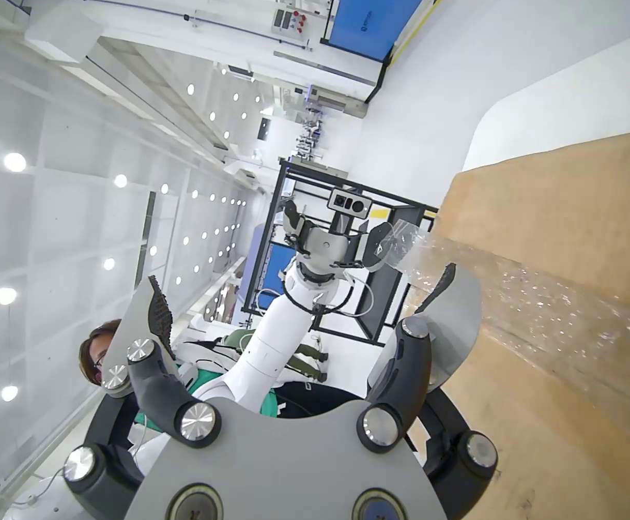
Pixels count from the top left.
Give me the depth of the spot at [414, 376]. Around 6.7cm.
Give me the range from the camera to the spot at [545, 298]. Its depth is about 13.5cm.
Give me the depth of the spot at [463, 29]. Its depth is about 184.4cm.
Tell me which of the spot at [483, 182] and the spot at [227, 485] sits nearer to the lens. The spot at [227, 485] is closer to the camera.
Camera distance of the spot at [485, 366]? 16.2cm, roughly.
